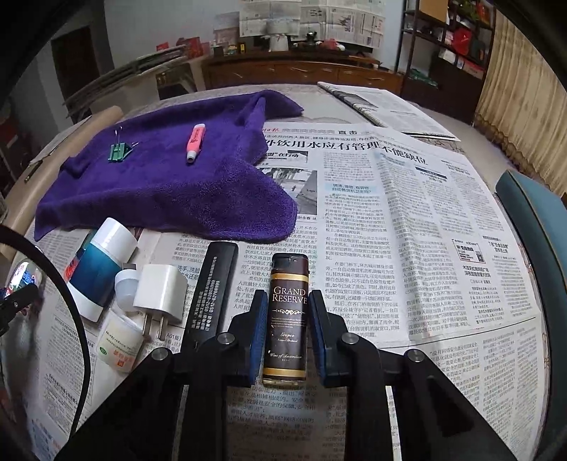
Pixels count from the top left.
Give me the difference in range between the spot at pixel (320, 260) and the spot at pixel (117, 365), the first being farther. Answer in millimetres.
By about 63 millimetres.
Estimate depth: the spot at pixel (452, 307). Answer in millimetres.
About 114 millimetres from the camera.
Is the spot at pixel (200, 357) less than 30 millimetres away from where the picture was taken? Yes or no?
no
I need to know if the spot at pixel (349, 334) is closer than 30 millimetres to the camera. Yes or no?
no
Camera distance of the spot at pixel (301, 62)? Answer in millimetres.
Approximately 1391 millimetres.
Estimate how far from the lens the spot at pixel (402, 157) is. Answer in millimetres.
I'd estimate 215 millimetres.
